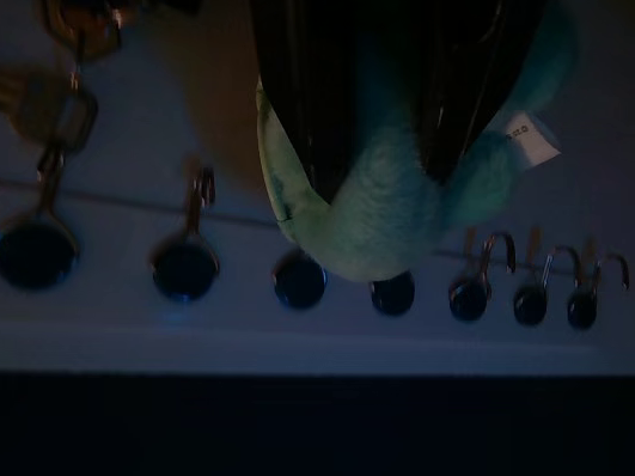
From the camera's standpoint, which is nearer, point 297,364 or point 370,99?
point 370,99

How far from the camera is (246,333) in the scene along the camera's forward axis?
17.8 centimetres

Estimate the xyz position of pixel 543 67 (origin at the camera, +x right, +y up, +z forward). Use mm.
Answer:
(42, 31, 86)

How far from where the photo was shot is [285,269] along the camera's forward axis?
183 millimetres

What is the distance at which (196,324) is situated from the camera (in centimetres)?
17.1

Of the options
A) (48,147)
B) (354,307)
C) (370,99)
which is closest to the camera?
(370,99)

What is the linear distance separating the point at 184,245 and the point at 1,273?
54 mm

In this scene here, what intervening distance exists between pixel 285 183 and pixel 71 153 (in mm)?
75

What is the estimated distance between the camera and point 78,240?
151mm

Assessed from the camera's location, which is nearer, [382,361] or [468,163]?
[468,163]

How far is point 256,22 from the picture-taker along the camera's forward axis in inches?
2.86

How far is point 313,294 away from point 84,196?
0.088m

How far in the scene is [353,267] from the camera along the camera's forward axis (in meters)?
0.109

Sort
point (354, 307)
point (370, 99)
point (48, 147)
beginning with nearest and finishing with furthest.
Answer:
point (370, 99) < point (48, 147) < point (354, 307)

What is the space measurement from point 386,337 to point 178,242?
0.319 ft

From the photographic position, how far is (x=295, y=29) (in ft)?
0.228

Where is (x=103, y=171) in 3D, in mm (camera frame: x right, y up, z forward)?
(-67, 21, 151)

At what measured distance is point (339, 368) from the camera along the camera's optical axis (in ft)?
0.644

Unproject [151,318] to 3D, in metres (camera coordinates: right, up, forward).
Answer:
(-0.057, -0.028, 0.164)

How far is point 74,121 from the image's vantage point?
14.5 cm

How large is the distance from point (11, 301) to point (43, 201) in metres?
0.032

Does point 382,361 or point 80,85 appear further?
point 382,361

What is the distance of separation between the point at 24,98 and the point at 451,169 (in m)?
0.122
